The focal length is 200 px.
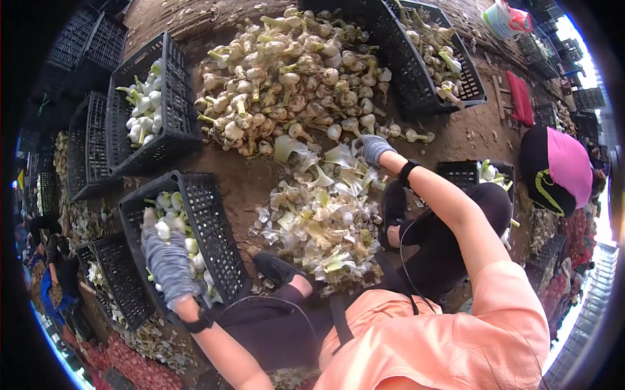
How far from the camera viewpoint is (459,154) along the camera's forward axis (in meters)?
0.739

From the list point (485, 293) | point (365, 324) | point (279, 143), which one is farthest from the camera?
point (279, 143)

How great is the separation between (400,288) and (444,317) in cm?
22.1

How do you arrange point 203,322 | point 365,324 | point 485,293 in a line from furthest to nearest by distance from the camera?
1. point 365,324
2. point 203,322
3. point 485,293

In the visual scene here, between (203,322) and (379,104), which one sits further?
(379,104)

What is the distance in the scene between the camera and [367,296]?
0.411 meters

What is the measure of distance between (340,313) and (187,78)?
3.098ft

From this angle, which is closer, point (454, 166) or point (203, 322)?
point (203, 322)

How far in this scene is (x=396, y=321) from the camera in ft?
0.889

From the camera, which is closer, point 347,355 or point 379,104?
point 347,355

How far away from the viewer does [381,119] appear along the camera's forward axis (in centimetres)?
66.2

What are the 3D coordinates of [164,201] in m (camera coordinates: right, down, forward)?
(-0.491, 0.008, 0.497)

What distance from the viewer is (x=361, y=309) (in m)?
0.386

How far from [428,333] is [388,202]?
491 millimetres

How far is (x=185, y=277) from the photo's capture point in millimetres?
223

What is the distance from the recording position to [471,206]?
267 mm

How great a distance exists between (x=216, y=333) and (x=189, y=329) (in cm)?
4.6

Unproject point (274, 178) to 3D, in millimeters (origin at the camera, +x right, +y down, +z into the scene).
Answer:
(-152, -68, 658)

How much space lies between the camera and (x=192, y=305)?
21.6cm

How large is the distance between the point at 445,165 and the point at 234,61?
0.892m

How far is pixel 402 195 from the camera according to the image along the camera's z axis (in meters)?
0.649

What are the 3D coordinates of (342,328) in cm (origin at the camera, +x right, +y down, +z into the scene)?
(5.0, 28.7, 37.3)

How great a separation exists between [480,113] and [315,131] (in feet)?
3.032
